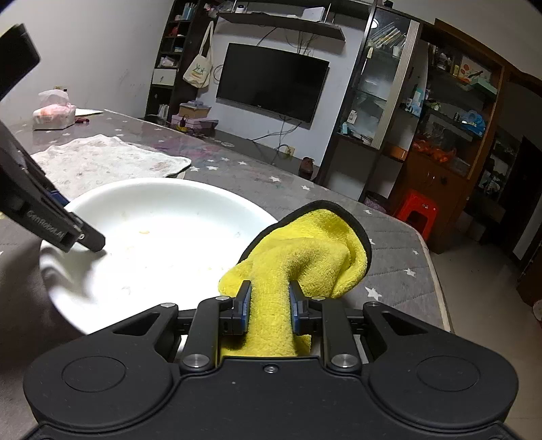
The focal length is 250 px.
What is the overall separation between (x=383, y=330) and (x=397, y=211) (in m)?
2.058

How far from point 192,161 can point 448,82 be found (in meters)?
2.448

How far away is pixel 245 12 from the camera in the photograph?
5.634 feet

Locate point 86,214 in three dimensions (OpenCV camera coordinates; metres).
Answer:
(-0.177, -0.011, 0.198)

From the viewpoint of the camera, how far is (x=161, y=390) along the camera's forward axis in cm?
4.2

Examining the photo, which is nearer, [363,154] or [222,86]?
[363,154]

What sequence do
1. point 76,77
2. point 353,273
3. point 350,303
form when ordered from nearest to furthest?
1. point 353,273
2. point 350,303
3. point 76,77

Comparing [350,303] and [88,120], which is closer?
[350,303]

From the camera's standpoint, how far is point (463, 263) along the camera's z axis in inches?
85.16

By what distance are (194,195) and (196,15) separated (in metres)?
2.616

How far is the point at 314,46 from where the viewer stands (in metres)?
1.857

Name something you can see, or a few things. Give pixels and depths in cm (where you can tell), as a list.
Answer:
- tissue pack [54, 113]
- red stool [414, 213]: 182.3 cm

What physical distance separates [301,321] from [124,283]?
15.9 centimetres

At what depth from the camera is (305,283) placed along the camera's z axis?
0.500 feet

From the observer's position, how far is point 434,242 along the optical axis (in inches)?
80.95

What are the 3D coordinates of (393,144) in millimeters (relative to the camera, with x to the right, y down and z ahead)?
(998, -652, 1805)

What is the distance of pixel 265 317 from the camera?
4.30 inches

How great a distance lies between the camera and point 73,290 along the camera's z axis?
0.474 feet
